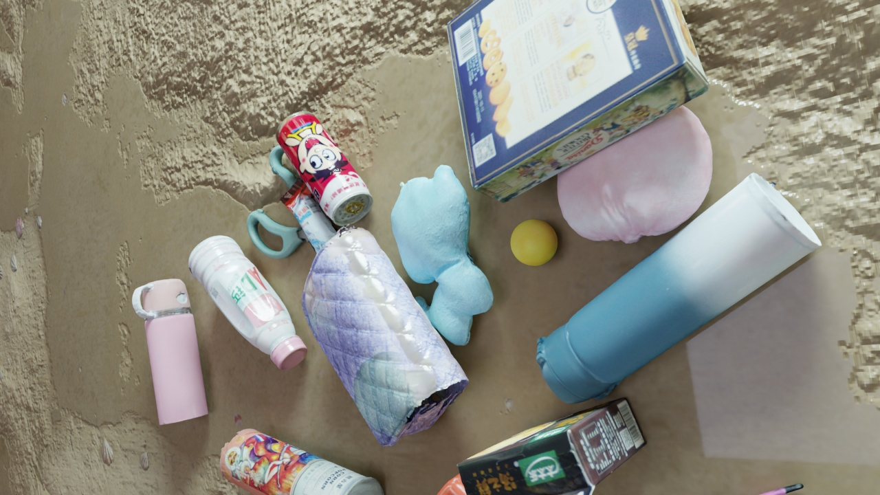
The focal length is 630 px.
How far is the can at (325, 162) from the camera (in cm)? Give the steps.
Opposite edges: (287, 117), (360, 220)
Real size across the view: about 13.9 cm
Apparent size = sqrt((360 - 287)^2 + (220 - 117)^2) = 126 px
Depth = focal length * real size / apparent size = 630 * 13.9 / 126 = 69.5 cm
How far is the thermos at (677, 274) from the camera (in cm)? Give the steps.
Opposite edges: (544, 378), (792, 204)
Real size across the view: about 22.4 cm
Apparent size = sqrt((792 - 544)^2 + (378 - 204)^2) = 303 px
Depth = focal length * real size / apparent size = 630 * 22.4 / 303 = 46.6 cm
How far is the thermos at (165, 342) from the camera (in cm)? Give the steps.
Opposite edges: (155, 280), (188, 420)
Real size across the view: about 20.0 cm
Apparent size = sqrt((188 - 155)^2 + (420 - 280)^2) = 144 px
Depth = focal length * real size / apparent size = 630 * 20.0 / 144 = 87.5 cm
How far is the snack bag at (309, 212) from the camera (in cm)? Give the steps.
Opposite edges: (290, 188), (326, 242)
Real size across the view: about 7.3 cm
Apparent size = sqrt((326 - 290)^2 + (242 - 188)^2) = 65 px
Depth = focal length * real size / apparent size = 630 * 7.3 / 65 = 70.8 cm
